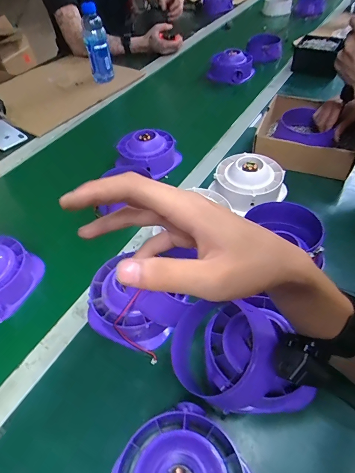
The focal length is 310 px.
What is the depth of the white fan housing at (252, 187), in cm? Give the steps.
Edge pixels: (208, 187), (286, 188)
Real size: about 15.5 cm
Size in pixels = sqrt((286 - 208)^2 + (188 - 187)^2) = 78 px
Distance = focal length * real size / size in pixels = 310 * 15.5 / 78 = 61.6 cm
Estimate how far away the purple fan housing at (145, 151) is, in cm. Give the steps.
Edge pixels: (116, 159), (182, 159)
Real size: about 15.2 cm
Size in pixels = 182 - 116 = 66 px
Distance = focal length * real size / size in pixels = 310 * 15.2 / 66 = 71.4 cm
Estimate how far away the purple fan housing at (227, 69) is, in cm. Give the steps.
Edge pixels: (207, 72), (255, 72)
Real size: about 15.6 cm
Size in pixels = 255 - 207 = 48 px
Distance = focal length * real size / size in pixels = 310 * 15.6 / 48 = 100.8 cm
